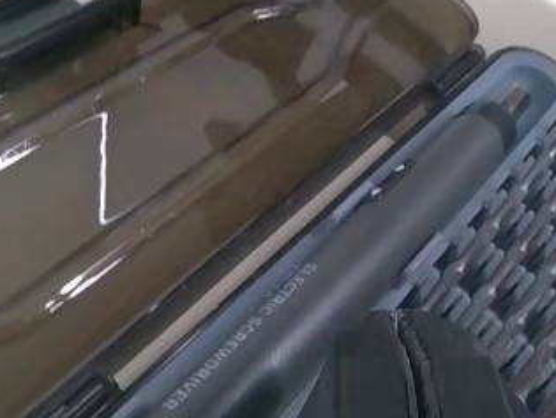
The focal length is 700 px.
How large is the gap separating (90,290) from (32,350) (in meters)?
0.018

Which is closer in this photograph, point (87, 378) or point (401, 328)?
point (401, 328)

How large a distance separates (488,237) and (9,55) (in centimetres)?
12.2

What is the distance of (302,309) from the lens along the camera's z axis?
5.19 inches

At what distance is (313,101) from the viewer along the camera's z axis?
195 mm

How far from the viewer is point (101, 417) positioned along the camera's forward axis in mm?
125

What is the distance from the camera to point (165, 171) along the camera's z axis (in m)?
0.173

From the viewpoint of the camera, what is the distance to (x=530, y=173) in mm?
164

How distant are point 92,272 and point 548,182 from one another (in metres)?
0.107

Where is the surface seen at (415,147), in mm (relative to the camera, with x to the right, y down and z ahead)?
(32, -14, 163)

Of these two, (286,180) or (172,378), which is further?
(286,180)

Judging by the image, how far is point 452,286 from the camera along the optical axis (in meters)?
0.146

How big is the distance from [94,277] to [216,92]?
2.51 inches

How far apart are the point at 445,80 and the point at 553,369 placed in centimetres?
9.7

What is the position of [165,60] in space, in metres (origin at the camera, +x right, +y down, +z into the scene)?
(-0.030, -0.039, 0.194)

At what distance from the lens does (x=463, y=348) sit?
0.077 m

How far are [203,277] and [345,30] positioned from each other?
97mm

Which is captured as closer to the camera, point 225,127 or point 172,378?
point 172,378

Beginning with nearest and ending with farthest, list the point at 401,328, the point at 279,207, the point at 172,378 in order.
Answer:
the point at 401,328
the point at 172,378
the point at 279,207

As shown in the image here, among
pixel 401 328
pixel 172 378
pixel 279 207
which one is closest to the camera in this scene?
pixel 401 328

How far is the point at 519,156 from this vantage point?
166 millimetres

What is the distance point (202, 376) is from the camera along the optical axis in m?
0.125

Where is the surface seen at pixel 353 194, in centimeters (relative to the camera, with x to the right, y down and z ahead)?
(1.7, -0.3, 15.3)
